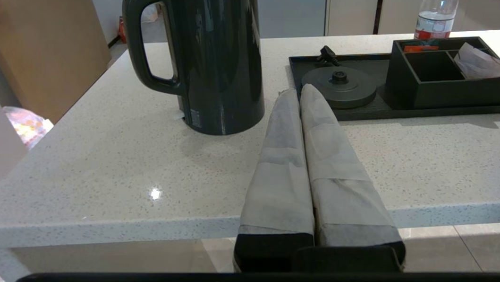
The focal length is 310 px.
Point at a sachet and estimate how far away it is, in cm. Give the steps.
Location: (479, 65)
Endpoints: (479, 78), (490, 55)
Size in the image = sqrt((490 - 479)^2 + (78 - 55)^2) = 25 px
True size: about 4.2 cm
Distance from the camera = focal length * true size / size in the image = 310 * 4.2 / 25 = 52.1 cm
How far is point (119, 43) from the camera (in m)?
3.190
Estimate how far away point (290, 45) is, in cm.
80.1
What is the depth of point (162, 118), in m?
0.527
